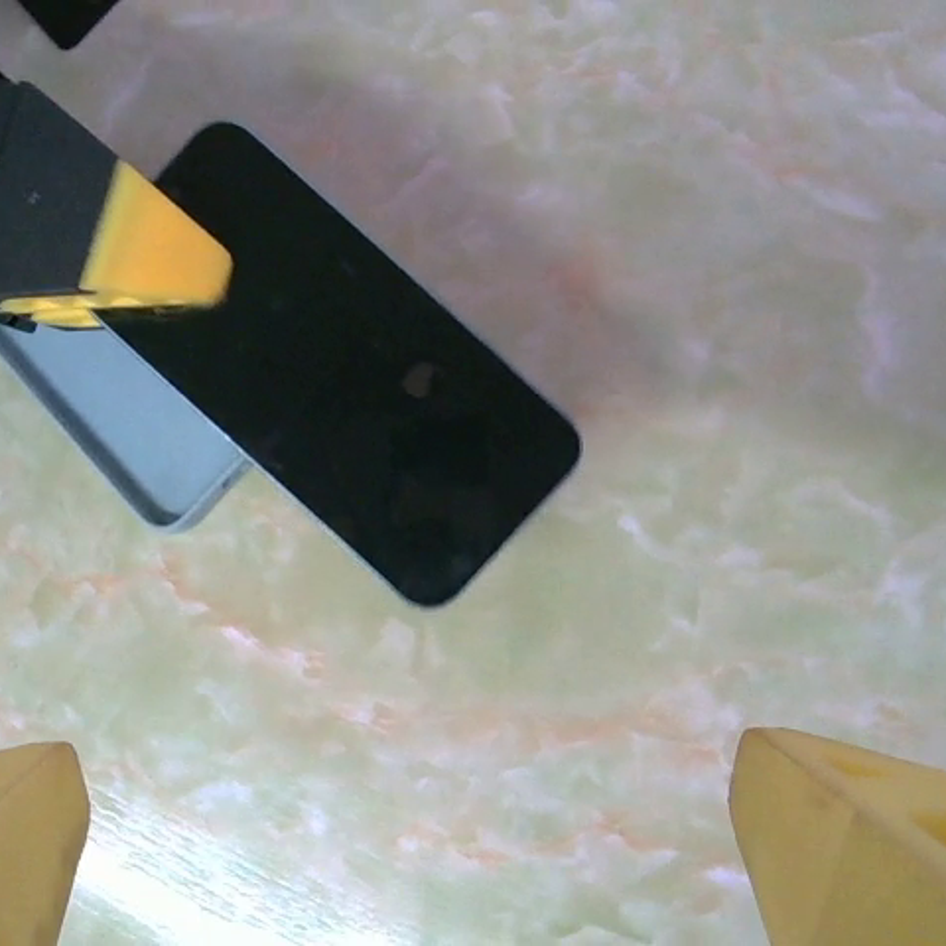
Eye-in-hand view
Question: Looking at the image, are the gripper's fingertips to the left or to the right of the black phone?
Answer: right

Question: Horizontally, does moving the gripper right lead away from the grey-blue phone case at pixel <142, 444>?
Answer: yes

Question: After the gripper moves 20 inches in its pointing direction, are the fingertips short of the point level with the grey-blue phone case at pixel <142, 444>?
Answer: no

